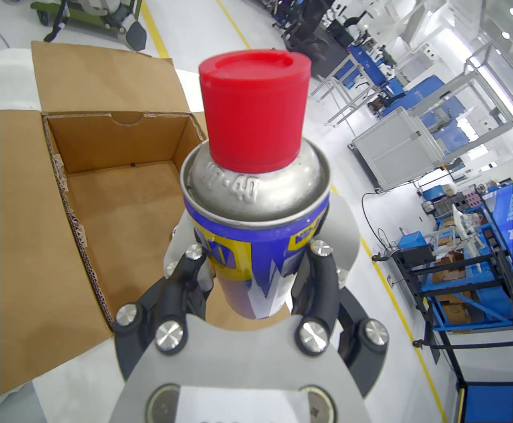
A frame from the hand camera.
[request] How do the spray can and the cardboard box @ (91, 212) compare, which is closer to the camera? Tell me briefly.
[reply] The spray can, I think.
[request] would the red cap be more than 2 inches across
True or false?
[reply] False.
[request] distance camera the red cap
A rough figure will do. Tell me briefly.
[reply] Approximately 2 inches.
